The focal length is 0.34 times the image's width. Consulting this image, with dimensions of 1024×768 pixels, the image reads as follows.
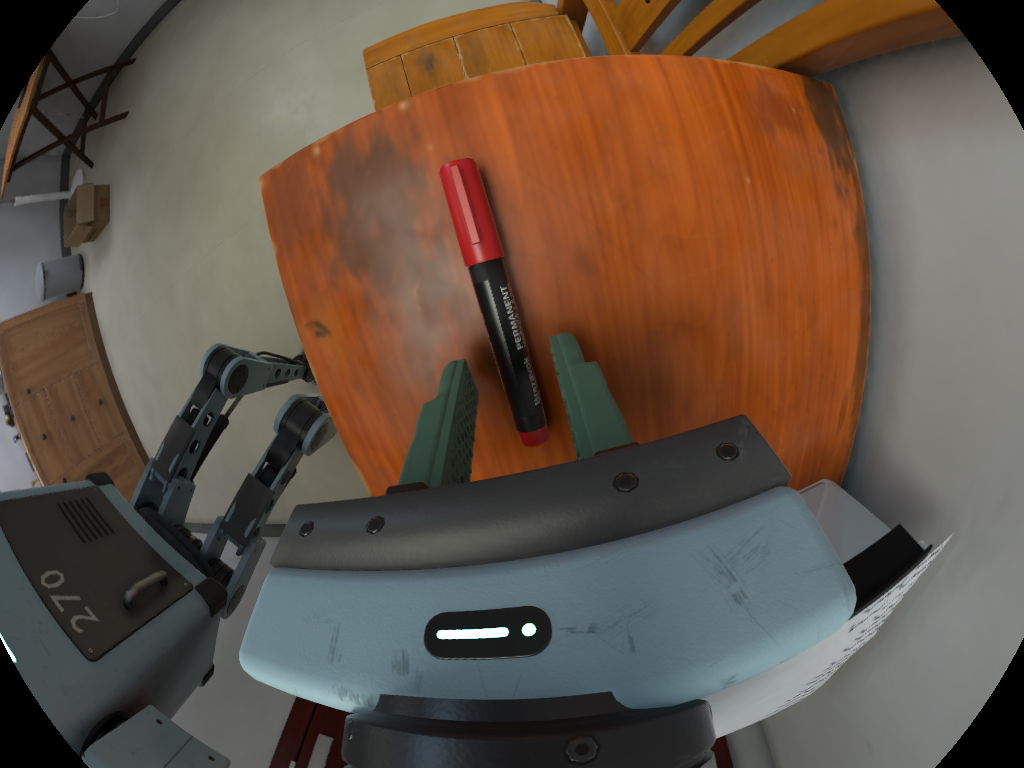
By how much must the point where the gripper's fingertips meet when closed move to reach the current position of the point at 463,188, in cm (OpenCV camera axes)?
(-2.0, -7.1, -2.9)

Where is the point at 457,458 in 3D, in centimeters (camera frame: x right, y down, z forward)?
(-1.7, 2.3, 10.5)

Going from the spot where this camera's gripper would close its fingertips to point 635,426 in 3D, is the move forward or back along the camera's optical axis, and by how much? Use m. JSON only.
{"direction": "forward", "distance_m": 0.029}

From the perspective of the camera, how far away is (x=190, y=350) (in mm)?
1010

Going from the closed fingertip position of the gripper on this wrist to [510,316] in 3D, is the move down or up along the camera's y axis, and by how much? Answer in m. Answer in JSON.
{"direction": "up", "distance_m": 0.021}

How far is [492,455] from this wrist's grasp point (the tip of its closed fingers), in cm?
6.3

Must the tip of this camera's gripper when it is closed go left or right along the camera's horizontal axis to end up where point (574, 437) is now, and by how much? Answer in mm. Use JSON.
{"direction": "right", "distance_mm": 18}

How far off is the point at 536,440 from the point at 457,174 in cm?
12.8

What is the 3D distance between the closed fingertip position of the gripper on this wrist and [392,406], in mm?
76

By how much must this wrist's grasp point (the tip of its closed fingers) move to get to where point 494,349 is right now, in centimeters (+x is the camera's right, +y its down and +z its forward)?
(-0.8, -0.8, 0.3)

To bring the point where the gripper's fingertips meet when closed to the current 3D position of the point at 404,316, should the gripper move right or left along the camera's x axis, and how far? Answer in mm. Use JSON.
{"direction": "left", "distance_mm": 54}

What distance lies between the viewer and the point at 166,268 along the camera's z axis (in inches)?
34.68

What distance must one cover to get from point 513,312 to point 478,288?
0.73 inches

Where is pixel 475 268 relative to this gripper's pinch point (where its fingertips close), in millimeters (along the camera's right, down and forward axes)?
(-16, -41, -12)

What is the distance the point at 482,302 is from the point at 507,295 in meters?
0.011

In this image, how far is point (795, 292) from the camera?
0.488ft

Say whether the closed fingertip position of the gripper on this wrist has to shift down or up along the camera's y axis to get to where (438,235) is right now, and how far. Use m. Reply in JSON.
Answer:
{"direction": "up", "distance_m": 0.062}

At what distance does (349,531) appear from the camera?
6.3 cm

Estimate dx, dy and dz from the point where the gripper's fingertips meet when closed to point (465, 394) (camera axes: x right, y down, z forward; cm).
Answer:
(-1.9, 1.2, -1.8)

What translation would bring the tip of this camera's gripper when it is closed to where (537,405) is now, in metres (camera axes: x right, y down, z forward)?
(0.012, 0.018, 0.012)
